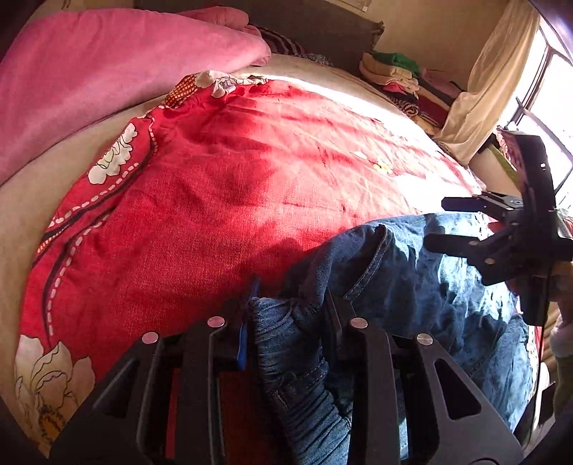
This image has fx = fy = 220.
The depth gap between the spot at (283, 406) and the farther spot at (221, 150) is 11 centimetres.
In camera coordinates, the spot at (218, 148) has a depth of 19 centimetres.
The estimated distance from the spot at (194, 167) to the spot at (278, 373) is 15 centimetres.
